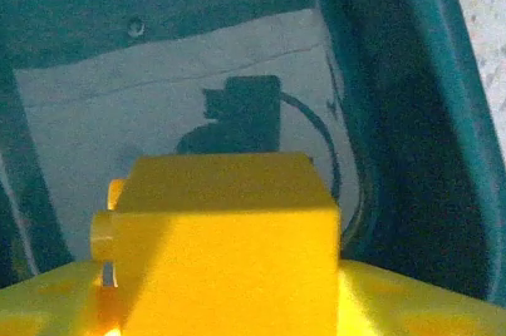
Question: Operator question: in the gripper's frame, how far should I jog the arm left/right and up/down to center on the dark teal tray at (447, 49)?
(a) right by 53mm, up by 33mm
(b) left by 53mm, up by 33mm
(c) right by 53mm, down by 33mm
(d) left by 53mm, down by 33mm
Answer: a

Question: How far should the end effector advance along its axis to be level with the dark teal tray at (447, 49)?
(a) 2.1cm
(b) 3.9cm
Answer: b

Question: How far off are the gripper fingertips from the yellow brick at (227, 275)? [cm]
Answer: 1.0cm

